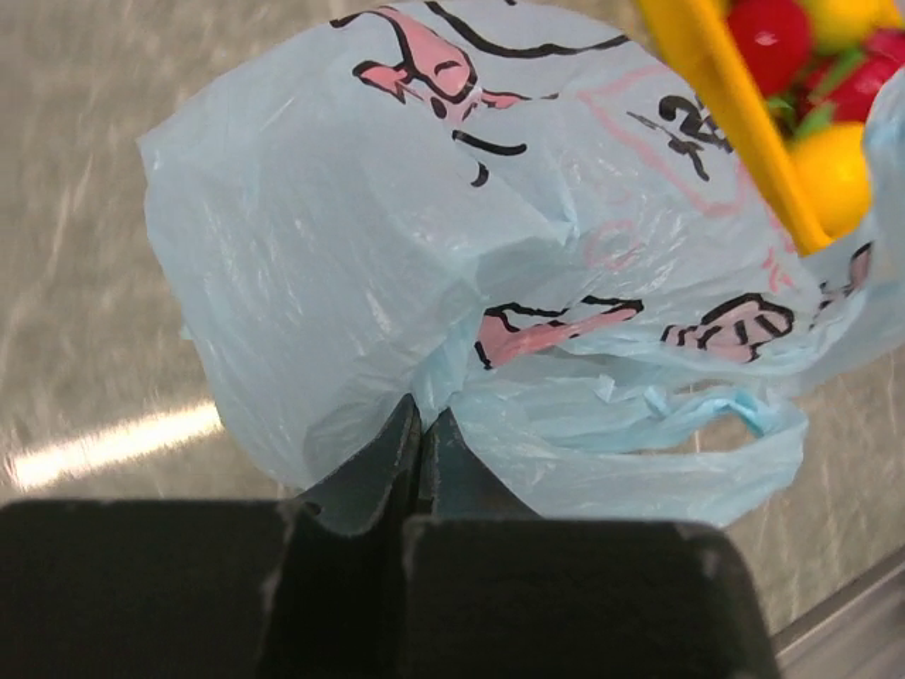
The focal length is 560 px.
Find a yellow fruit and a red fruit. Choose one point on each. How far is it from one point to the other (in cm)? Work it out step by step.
Yellow fruit: pixel (827, 159), depth ≈ 39.6 cm
Red fruit: pixel (771, 28), depth ≈ 41.2 cm
Difference in the image plane ≈ 10.8 cm
Depth difference = 41.2 − 39.6 = 1.6 cm
Total distance = √(difference in the image plane² + depth difference²) = √(10.8² + 1.6²) = 10.9 cm
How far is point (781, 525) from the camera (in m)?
0.407
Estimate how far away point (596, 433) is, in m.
0.181
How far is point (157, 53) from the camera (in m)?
0.332
